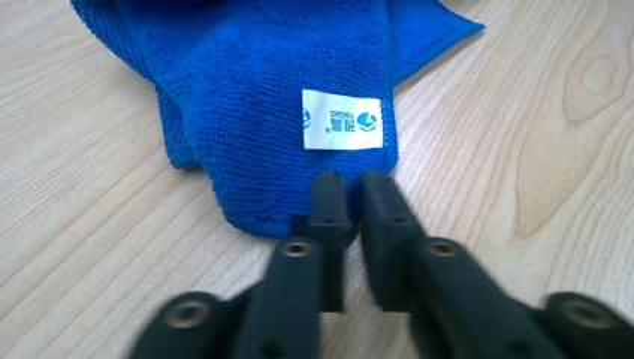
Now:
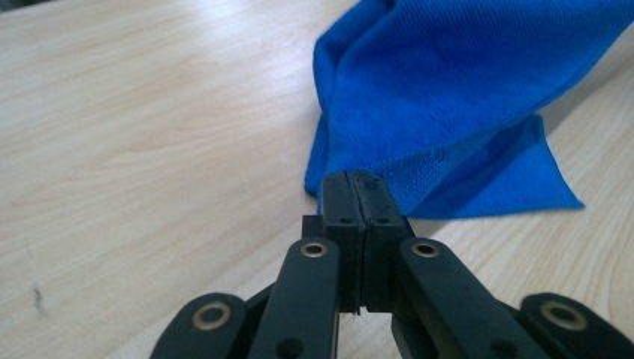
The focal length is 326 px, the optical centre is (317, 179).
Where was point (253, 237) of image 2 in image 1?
[70, 208]
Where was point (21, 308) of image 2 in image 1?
out of view
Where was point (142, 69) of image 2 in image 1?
out of view
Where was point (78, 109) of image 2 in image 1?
out of view
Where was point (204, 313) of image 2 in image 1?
on the gripper
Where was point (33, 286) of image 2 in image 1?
out of view
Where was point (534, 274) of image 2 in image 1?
[428, 173]
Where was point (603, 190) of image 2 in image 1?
[512, 54]
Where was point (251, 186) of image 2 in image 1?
[70, 144]
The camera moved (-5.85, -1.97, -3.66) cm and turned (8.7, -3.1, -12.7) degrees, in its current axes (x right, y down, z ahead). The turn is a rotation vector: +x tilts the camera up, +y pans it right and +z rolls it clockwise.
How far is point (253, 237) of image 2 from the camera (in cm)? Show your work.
Match in image 1: (70, 208)
Lens distortion: small
Without the rotation = (70, 208) rotated by (-8.7, 3.1, 12.7) degrees = (88, 204)
Disparity in x = 88 - 253 = -165 px
Pixels from centre = 88 - 317 = -229 px
Depth = (focal length × move right - pixels from centre × move ahead) / disparity = (326 × (-5.85) - (-229) × (-3.66)) / (-165) = (-1907.1 - 838.14) / (-165) = -2745.24 / (-165) = 16.6 cm
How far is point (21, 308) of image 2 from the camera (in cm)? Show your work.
Match in image 1: out of view, so can't triangulate
Estimated depth ≈ 14.1 cm
